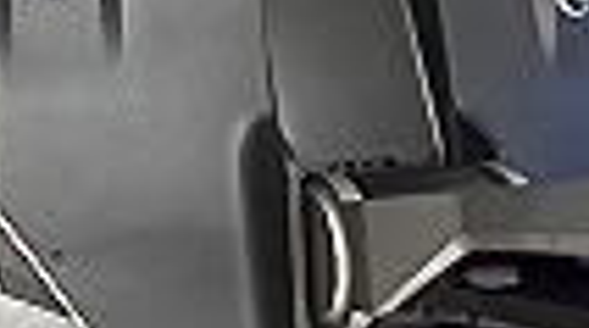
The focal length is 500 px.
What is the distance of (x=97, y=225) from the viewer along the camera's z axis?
14.67 inches

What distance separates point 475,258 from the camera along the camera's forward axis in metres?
0.325

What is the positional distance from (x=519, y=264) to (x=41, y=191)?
0.334m

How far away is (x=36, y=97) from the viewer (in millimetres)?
372

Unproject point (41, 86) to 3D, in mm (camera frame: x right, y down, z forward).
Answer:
(-194, -60, 374)

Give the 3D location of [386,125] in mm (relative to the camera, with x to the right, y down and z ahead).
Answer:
(92, -40, 519)

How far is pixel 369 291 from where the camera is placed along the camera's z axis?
335 mm

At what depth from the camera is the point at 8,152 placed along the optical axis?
360mm

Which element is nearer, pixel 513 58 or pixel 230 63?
pixel 230 63

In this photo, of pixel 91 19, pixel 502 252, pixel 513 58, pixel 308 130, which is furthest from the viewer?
pixel 513 58

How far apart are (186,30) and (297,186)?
0.538ft

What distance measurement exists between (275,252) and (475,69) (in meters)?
0.298

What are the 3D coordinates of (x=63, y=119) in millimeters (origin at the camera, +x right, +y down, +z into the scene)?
(-178, -34, 377)

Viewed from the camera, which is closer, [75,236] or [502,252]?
[502,252]

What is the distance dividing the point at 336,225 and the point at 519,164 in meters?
0.272

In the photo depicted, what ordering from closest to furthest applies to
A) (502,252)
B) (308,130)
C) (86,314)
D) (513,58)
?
1. (502,252)
2. (86,314)
3. (308,130)
4. (513,58)

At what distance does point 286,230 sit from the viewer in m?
0.385

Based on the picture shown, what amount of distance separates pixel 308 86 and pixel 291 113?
0.036m

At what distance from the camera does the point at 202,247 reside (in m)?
0.391

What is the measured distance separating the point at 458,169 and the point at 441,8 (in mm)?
189

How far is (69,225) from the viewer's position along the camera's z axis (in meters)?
0.367

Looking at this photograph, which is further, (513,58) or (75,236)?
(513,58)

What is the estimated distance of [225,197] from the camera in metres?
0.404
